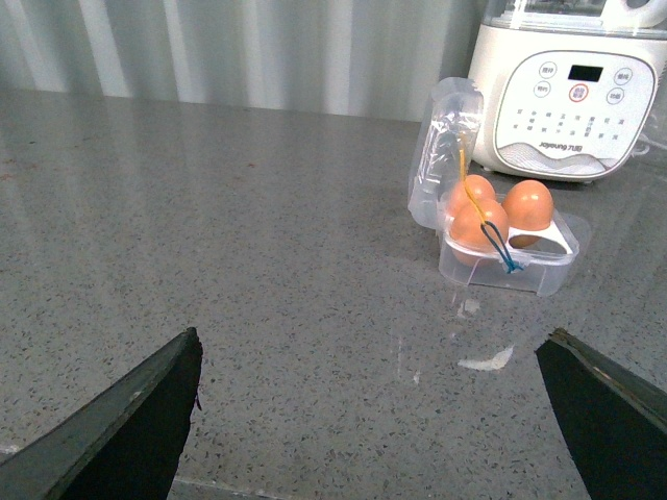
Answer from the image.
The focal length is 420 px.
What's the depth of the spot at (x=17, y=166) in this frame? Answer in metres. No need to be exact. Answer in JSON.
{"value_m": 0.50}
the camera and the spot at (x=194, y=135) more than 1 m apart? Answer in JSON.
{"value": false}
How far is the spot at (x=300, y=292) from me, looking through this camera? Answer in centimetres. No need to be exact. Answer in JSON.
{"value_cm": 32}
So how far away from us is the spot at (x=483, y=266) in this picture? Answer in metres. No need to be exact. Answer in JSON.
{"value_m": 0.32}
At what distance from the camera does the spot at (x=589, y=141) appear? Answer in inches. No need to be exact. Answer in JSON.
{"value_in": 18}
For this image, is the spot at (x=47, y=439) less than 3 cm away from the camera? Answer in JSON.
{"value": false}
